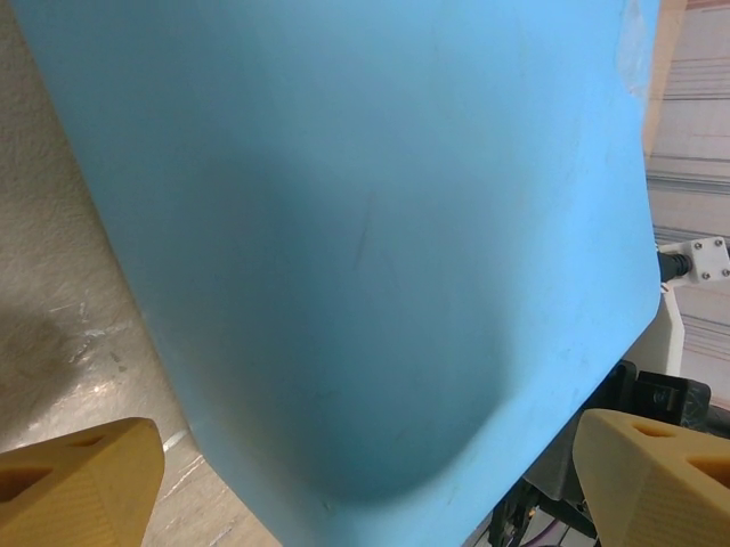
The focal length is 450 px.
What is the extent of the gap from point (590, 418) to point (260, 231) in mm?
74

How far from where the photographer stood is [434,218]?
77 mm

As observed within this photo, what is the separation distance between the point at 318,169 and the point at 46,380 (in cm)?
8.2

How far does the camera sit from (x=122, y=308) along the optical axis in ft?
0.348

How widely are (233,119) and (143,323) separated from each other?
0.070 meters

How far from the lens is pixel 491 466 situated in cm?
9.7

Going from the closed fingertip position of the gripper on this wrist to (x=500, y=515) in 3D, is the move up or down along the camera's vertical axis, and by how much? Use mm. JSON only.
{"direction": "down", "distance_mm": 183}

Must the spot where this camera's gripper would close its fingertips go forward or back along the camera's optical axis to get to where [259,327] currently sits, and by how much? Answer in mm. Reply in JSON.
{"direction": "back", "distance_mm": 24}

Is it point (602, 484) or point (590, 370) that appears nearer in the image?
point (602, 484)

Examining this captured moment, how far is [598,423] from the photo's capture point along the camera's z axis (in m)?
0.085

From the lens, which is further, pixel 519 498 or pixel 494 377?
pixel 519 498

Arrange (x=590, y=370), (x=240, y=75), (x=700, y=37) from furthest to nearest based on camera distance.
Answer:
(x=700, y=37), (x=590, y=370), (x=240, y=75)

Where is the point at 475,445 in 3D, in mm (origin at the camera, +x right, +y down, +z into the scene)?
(24, 36, 91)

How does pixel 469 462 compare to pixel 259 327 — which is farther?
pixel 469 462

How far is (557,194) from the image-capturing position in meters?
0.102

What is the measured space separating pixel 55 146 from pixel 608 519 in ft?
0.426

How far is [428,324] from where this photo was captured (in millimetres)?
78

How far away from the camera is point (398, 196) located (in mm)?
71

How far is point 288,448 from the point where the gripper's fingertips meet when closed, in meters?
0.024

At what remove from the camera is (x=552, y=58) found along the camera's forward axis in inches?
3.65

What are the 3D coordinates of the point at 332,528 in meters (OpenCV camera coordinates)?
(-0.005, 0.043, 0.073)

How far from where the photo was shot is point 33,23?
0.077 m

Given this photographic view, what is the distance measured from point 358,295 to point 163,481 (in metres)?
0.099

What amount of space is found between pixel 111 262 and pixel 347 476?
72mm

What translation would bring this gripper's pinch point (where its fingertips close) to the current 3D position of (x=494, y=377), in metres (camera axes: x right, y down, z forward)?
(0.028, -0.012, 0.000)

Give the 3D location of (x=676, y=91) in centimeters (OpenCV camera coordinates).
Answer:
(41.3, -23.4, 57.3)

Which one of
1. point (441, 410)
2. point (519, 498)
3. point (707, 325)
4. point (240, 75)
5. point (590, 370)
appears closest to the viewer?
point (240, 75)
